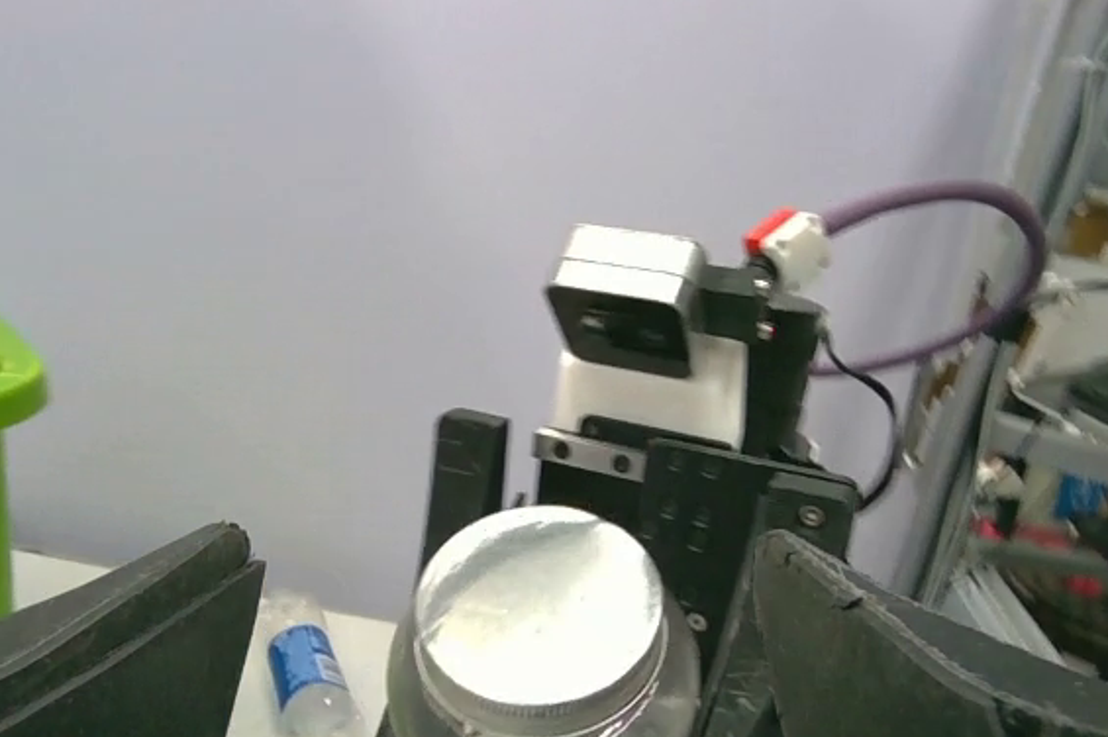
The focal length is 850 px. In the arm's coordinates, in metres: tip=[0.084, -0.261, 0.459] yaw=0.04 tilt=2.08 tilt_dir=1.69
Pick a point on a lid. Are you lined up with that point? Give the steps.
Lid: at (536, 604)
Going straight down, the gripper lands at: (472, 727)
Error right in the picture ≈ 0.010 m
Error up in the picture ≈ 0.023 m
Picture right, in the arm's axes = (cos(yaw), sin(yaw)) = (cos(0.04), sin(0.04)) = (0.999, 0.040)
Picture up, in the arm's axes = (-sin(yaw), cos(yaw)) = (-0.040, 0.999)
Move = error right * picture right + error up * picture up = 0.010 * (0.999, 0.040) + 0.023 * (-0.040, 0.999) = (0.009, 0.023) m
Target = tip + move = (0.084, -0.261) + (0.009, 0.023) = (0.093, -0.238) m
Distance to move = sqrt(0.009^2 + 0.023^2) = 0.025 m
Lined up (within 0.02 m)? 0.025 >= 0.02, so no
